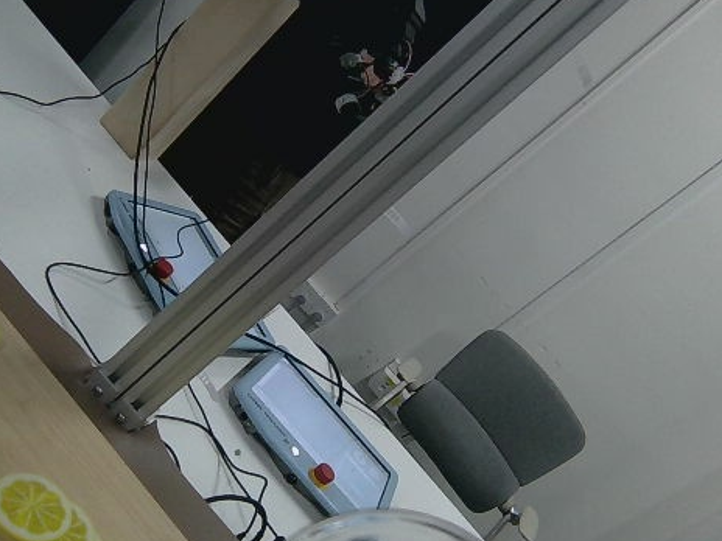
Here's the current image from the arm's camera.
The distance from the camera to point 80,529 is 0.50 m.
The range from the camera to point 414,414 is 2.12 m.
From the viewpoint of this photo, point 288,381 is 1.11 m away.
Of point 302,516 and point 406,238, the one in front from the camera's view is point 302,516.
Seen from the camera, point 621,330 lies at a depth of 2.45 m.
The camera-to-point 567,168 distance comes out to 2.38 m.
